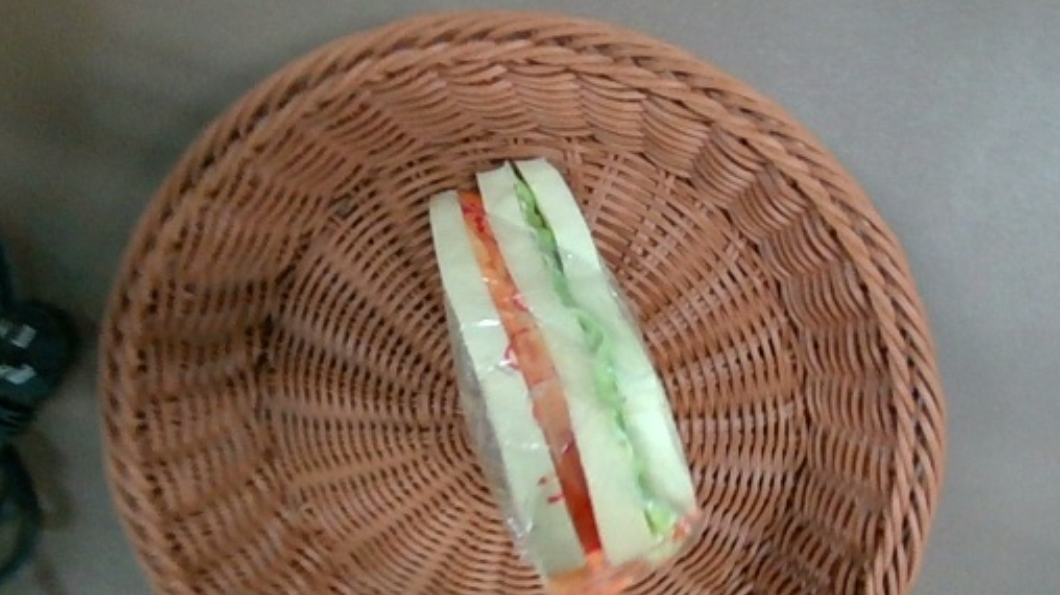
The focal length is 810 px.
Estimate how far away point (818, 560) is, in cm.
30.1
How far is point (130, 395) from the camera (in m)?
0.285
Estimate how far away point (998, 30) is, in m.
0.287
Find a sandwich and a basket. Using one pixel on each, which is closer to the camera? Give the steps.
Sandwich: pixel (556, 391), depth ≈ 22.2 cm
Basket: pixel (284, 349), depth ≈ 32.0 cm
Depths: 22.2 < 32.0
Answer: sandwich
